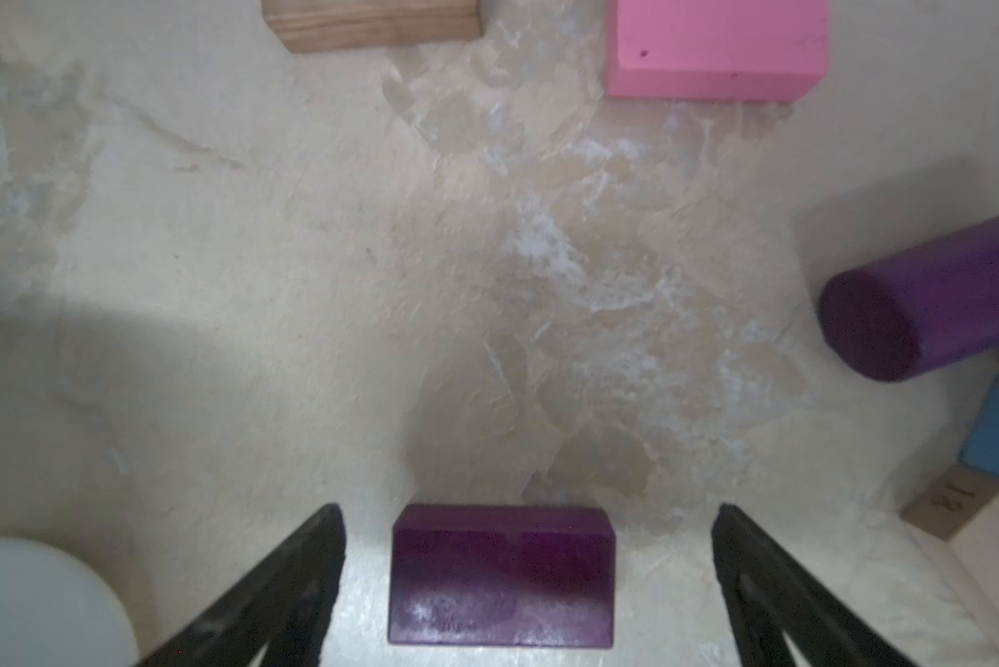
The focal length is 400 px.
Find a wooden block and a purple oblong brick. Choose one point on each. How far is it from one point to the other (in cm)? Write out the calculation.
Wooden block: at (370, 3), depth: about 11.1 cm
Purple oblong brick: at (503, 573), depth: about 10.5 cm
Offset in the image plane: about 14.9 cm
Depth offset = 11.1 - 10.5 = 0.6 cm
Total distance = sqrt(offset in the image plane^2 + depth offset^2) = sqrt(14.9^2 + 0.6^2) = 14.9 cm
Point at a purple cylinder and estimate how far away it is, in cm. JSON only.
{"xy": [962, 290], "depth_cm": 9.6}
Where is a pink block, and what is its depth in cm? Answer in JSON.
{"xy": [714, 32], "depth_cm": 11.1}
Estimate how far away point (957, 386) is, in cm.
12.5
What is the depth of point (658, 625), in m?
0.120
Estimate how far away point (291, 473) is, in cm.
11.9
